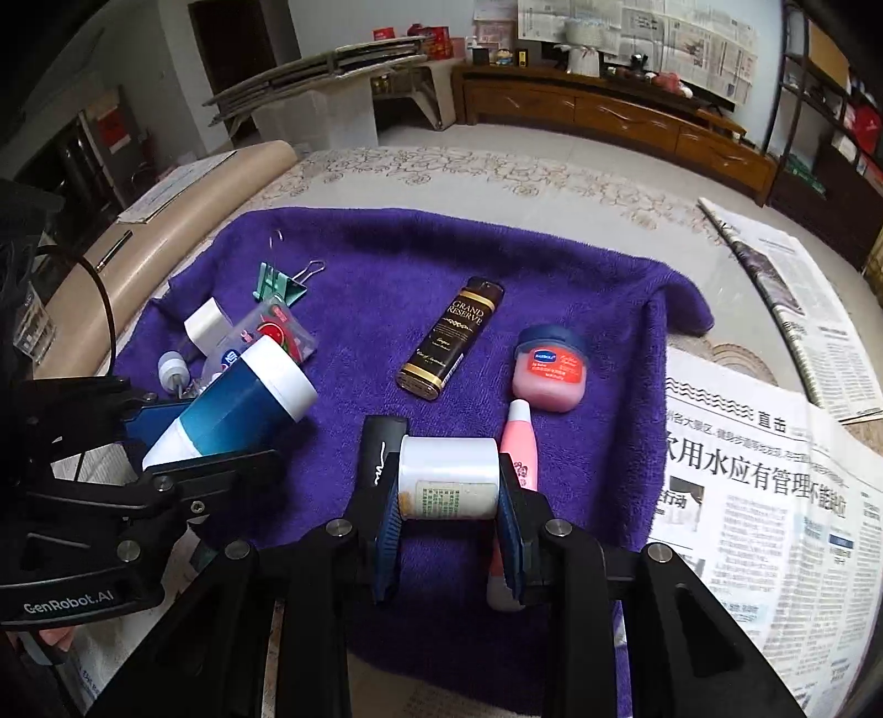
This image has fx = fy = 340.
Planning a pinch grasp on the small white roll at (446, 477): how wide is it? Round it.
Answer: 3 cm.
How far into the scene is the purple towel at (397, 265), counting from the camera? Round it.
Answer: 22 cm.
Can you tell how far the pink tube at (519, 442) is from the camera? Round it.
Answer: 13 cm.
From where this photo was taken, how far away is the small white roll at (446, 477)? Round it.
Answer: 10 cm.
